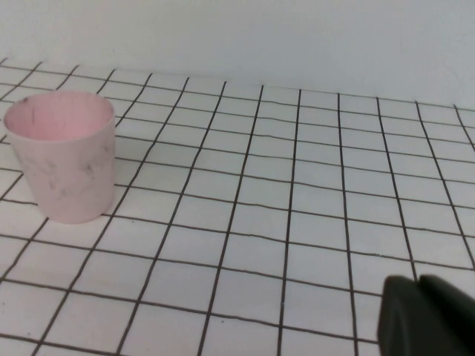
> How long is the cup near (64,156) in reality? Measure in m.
0.101 m
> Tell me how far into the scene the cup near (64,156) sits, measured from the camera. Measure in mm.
304 mm
